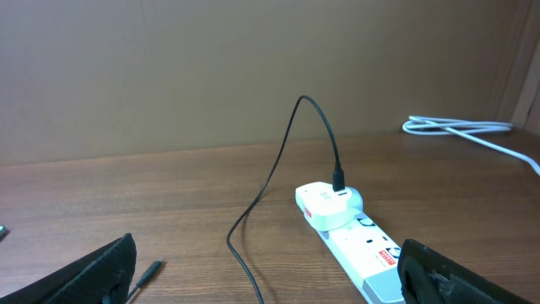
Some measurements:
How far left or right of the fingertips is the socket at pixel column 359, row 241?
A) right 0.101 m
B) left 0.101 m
A
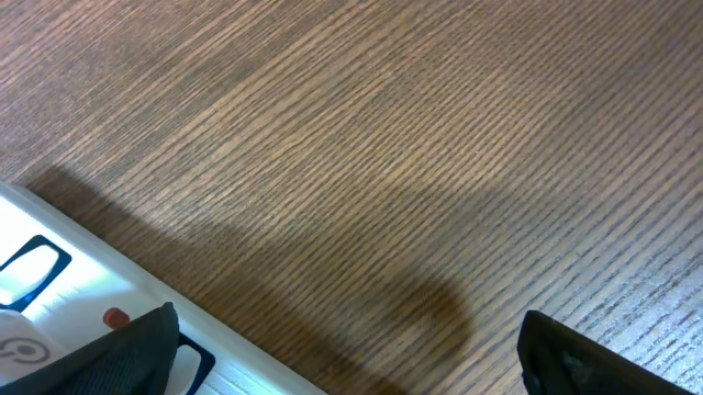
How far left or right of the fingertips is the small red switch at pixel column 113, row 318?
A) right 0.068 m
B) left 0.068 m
B
